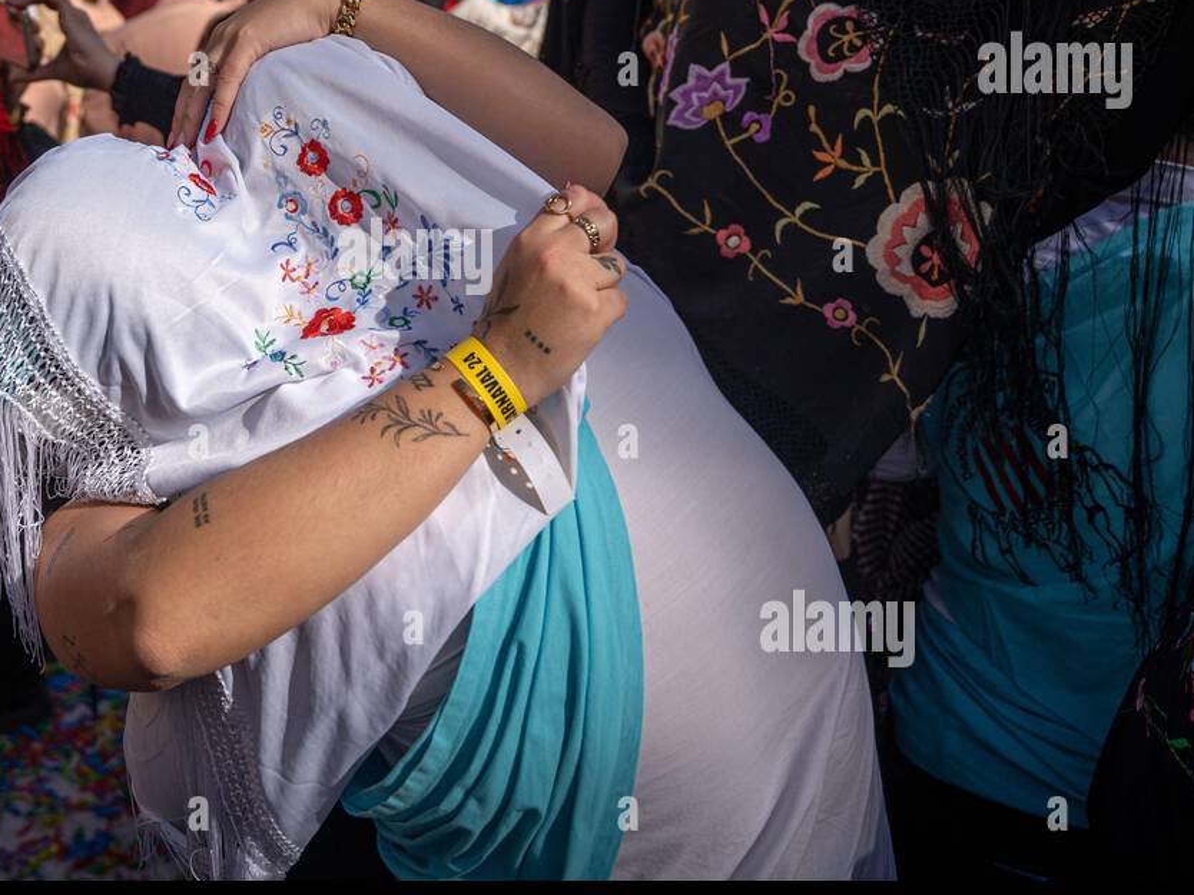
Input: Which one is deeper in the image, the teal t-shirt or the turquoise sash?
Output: teal t-shirt
